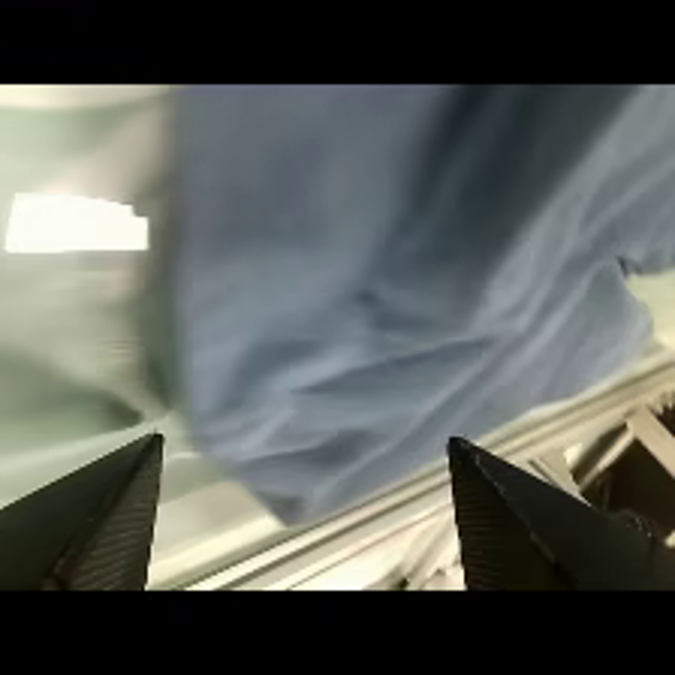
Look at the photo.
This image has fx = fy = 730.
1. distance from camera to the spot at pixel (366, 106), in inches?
6.0 in, roughly.
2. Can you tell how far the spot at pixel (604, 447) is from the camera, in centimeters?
The depth is 59.1 cm.
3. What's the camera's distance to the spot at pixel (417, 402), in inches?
About 10.3 in from the camera.
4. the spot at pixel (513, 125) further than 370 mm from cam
no
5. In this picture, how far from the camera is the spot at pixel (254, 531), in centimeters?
Maybe 26.3 cm.
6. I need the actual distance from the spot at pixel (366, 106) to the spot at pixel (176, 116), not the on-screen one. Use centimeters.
approx 4.6 cm
